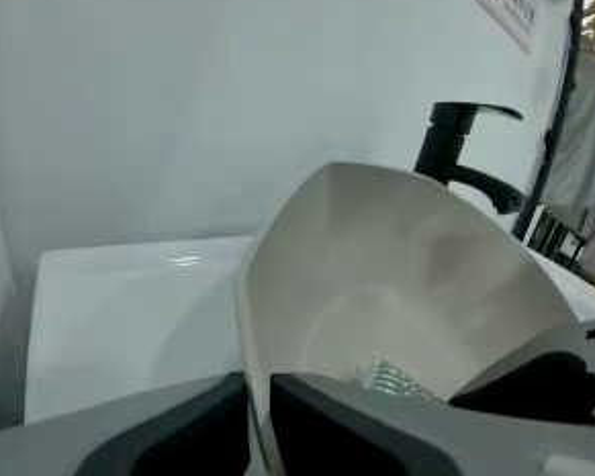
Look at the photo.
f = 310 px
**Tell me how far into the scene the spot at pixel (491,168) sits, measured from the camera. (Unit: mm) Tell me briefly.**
Close to 567mm.

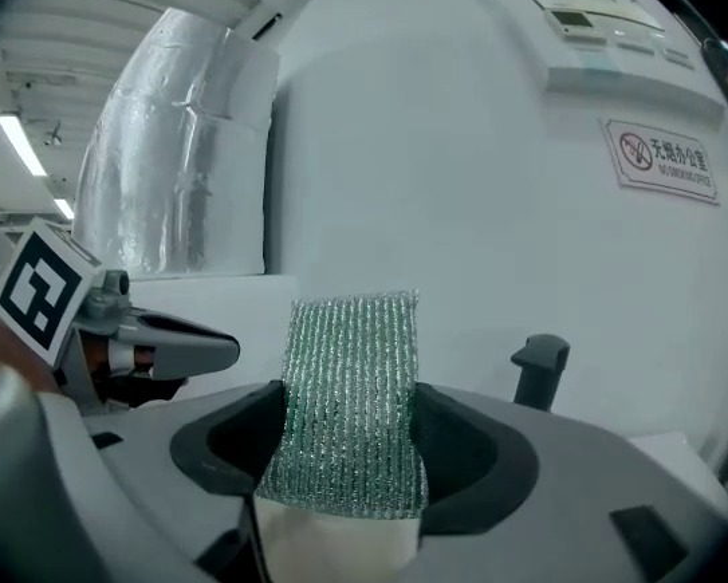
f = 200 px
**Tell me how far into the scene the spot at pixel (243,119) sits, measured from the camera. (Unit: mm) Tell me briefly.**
Close to 322mm.

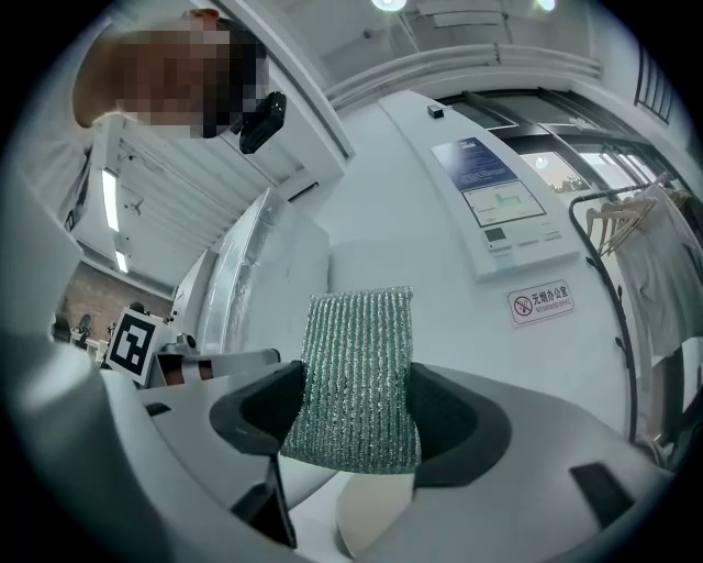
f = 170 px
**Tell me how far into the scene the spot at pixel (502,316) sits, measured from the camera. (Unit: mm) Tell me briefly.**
Close to 411mm.

